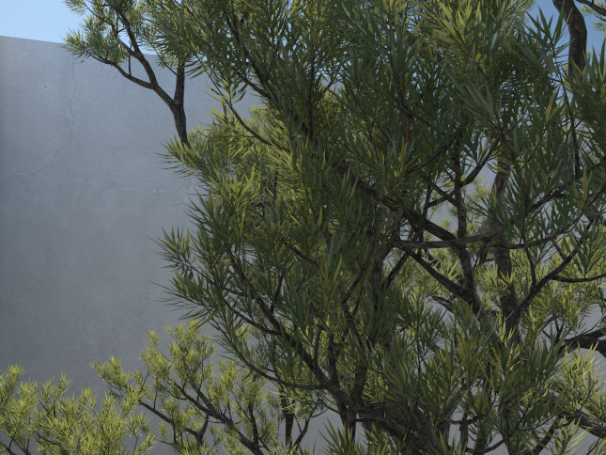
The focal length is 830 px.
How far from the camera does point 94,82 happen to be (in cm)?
450

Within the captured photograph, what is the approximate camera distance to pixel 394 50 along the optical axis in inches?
22.2

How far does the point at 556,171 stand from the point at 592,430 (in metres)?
1.86

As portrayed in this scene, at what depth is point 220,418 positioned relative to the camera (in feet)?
5.82

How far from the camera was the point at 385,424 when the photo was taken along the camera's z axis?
2.21 feet

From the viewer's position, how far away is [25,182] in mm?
4289

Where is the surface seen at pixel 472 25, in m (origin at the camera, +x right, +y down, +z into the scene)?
(0.09, -0.11, 0.49)

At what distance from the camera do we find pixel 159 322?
4416 mm

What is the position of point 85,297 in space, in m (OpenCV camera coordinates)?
(-1.14, 0.36, 4.30)

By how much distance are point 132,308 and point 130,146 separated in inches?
34.4

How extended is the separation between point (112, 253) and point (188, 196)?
0.53 meters

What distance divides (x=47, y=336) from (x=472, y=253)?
2.46m

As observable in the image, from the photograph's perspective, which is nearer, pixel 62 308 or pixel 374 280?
pixel 374 280

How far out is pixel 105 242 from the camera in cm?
438

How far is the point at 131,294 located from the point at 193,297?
3.85 m

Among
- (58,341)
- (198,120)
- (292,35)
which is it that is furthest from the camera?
(198,120)

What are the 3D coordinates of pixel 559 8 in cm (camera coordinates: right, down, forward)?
(49, -41, 168)

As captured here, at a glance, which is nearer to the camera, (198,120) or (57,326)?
(57,326)

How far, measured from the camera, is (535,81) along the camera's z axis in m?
0.54

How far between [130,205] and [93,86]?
0.65 m

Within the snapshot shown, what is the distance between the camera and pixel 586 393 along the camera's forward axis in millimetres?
705

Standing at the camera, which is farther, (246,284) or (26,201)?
(26,201)

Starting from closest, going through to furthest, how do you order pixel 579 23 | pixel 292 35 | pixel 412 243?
1. pixel 412 243
2. pixel 292 35
3. pixel 579 23
